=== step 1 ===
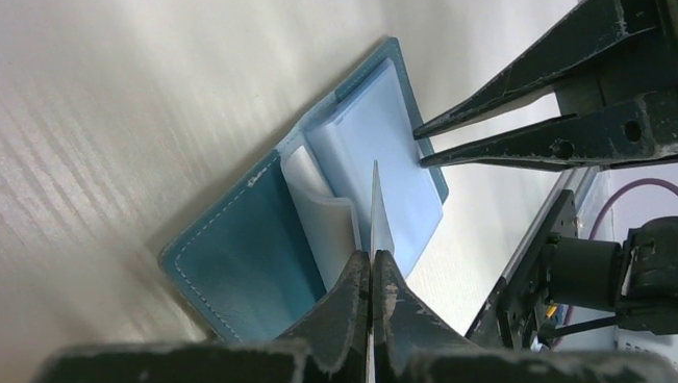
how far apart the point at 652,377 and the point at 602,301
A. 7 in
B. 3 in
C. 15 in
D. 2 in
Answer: C
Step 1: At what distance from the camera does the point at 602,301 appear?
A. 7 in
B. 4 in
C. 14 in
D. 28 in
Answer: C
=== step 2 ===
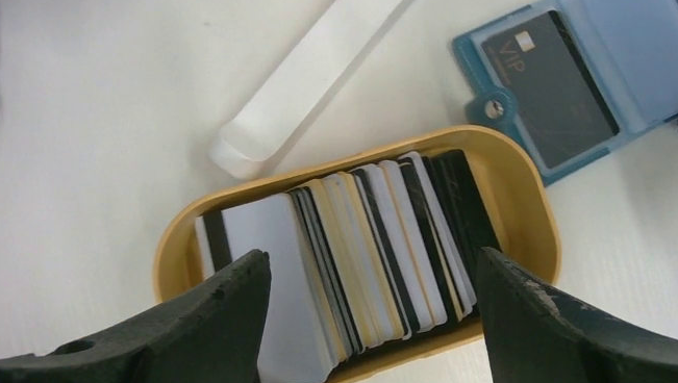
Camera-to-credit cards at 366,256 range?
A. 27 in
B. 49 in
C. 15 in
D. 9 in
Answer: D
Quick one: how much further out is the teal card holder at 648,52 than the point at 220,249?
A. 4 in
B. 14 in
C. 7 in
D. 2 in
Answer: D
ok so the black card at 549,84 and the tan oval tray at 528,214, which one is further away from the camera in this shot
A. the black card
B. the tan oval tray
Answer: A
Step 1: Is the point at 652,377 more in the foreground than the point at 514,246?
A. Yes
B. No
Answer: A
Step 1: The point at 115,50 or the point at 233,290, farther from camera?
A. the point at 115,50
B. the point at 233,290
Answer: B
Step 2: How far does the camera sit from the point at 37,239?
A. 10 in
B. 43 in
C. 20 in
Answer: A
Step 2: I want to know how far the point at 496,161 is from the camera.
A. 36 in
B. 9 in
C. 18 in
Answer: B
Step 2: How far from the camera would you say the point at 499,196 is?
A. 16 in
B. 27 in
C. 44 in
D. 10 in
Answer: D
